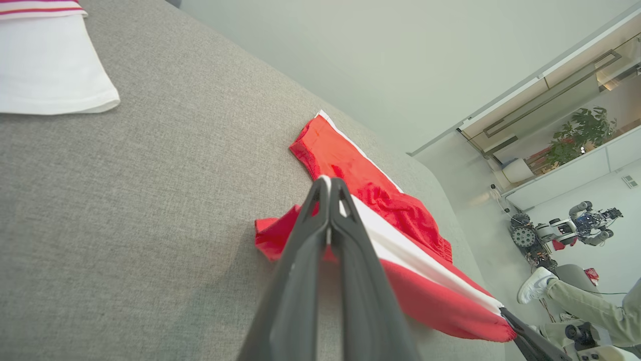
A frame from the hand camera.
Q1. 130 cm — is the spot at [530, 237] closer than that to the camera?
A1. no

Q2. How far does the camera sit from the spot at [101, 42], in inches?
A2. The camera is 7.9 in from the spot at [101, 42].

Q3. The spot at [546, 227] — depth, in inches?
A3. Somewhere near 87.2 in.

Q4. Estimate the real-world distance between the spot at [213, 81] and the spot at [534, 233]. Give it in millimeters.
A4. It's about 3010 mm.

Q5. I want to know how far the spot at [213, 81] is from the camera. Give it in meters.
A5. It's about 0.267 m away.

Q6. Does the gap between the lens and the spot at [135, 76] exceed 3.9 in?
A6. yes

